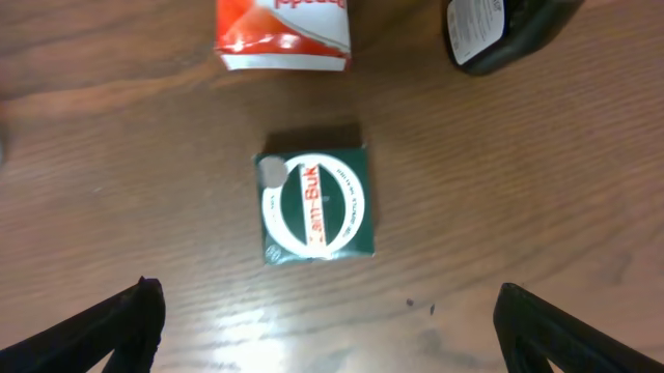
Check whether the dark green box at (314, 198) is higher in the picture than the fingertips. yes
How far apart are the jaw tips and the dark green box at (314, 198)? around 3.7 in
